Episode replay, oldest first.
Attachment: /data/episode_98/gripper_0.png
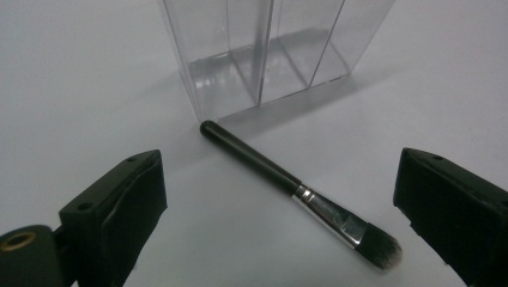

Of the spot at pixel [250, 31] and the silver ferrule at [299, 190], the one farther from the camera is the silver ferrule at [299, 190].
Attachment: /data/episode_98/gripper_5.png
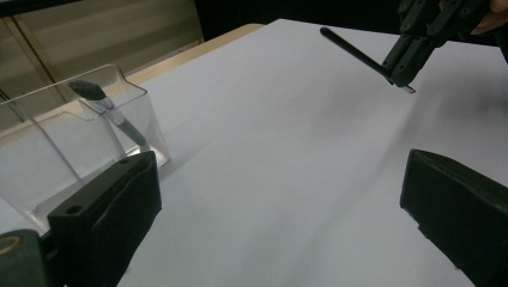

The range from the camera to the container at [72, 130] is 20 centimetres.
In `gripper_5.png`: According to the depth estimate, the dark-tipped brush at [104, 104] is 21 centimetres from the camera.
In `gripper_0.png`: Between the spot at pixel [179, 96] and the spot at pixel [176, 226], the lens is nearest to the spot at pixel [176, 226].
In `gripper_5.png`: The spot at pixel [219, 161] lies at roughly 28 centimetres from the camera.
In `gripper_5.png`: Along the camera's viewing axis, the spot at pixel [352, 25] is 104 centimetres out.
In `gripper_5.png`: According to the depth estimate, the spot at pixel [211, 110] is 36 centimetres from the camera.
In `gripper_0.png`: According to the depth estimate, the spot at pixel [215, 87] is 15 centimetres from the camera.
